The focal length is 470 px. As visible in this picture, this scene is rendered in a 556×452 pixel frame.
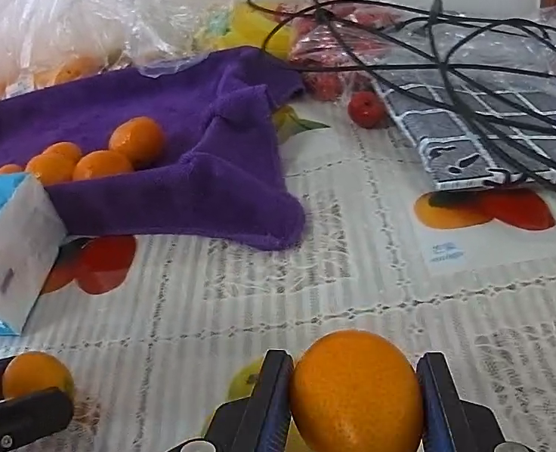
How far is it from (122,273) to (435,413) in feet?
0.678

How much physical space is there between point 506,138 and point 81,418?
0.283 m

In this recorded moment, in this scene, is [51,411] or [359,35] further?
[359,35]

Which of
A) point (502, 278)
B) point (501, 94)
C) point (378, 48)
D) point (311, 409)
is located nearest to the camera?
point (311, 409)

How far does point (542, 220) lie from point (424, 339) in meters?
0.106

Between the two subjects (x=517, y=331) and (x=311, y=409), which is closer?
(x=311, y=409)

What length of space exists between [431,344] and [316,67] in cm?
23.7

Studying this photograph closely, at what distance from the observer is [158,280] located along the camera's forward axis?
0.245m

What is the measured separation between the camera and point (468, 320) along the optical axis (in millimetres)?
189

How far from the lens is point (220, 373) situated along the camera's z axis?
0.194 metres

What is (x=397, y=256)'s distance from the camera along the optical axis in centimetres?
22.6

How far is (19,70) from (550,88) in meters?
0.545

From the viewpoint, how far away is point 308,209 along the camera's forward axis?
0.271 m

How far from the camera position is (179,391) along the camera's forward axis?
0.189 meters

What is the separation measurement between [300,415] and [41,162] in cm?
26.7

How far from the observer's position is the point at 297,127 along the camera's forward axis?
34.3 cm

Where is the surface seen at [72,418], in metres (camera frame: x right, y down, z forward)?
(-0.097, 0.085, 0.185)

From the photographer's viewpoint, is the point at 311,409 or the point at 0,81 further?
the point at 0,81

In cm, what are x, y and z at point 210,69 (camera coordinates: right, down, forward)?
(-6.6, -14.5, 41.7)

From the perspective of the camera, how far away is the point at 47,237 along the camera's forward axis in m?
0.268

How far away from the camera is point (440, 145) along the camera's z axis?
264 millimetres

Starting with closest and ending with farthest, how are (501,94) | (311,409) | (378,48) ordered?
(311,409)
(501,94)
(378,48)

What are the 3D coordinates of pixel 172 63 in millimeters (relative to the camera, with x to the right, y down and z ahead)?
(-95, -140, 382)
